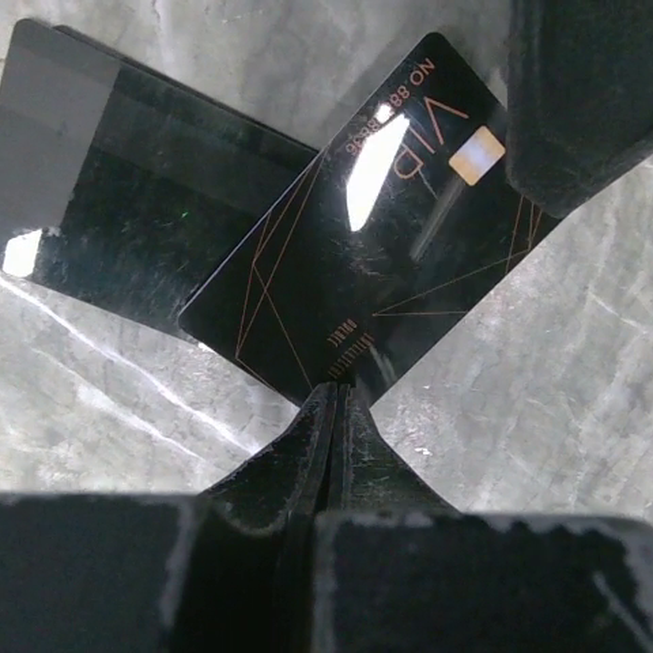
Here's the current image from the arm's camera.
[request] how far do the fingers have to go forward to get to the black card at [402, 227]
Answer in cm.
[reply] ~2.3 cm
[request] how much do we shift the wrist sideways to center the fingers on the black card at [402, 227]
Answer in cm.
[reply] right: 1.4 cm
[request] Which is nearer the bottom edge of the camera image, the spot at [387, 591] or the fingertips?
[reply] the spot at [387, 591]
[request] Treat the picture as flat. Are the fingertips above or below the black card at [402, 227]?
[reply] below
